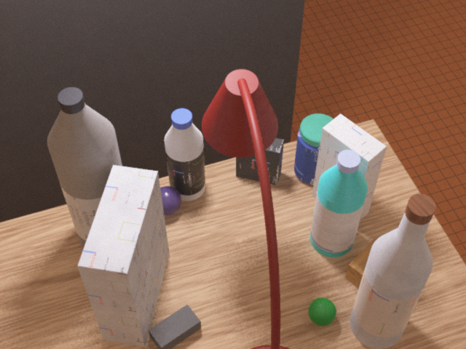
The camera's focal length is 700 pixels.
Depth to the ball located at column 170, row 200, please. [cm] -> About 108.1 cm from the camera.
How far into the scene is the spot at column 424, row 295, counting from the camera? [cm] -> Its depth is about 102.9 cm.
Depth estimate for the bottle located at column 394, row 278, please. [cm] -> 82.8 cm from the camera.
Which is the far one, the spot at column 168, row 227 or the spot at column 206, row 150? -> The spot at column 206, row 150 is further.
